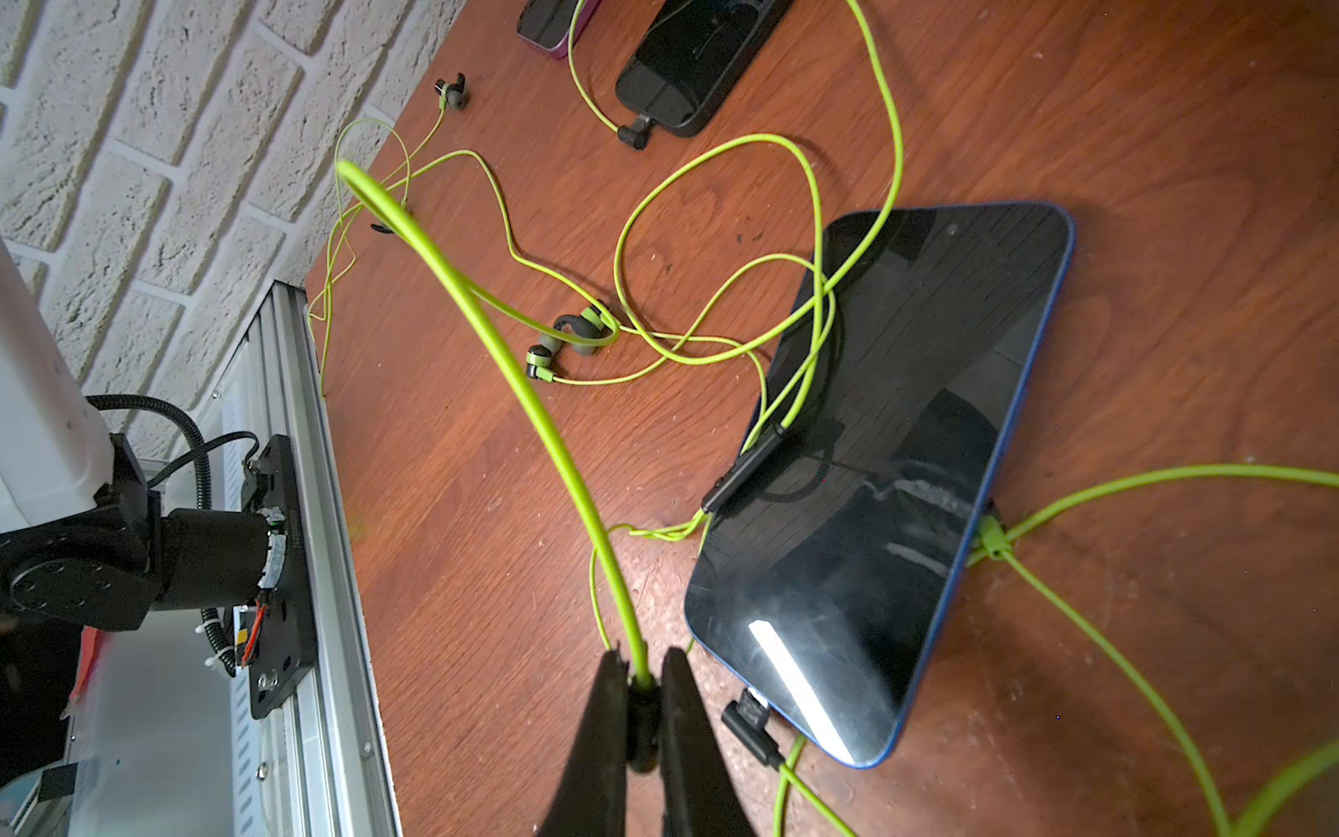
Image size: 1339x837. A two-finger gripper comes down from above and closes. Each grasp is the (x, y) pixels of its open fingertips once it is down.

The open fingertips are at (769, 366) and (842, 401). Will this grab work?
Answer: Yes

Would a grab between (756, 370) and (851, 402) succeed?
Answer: Yes

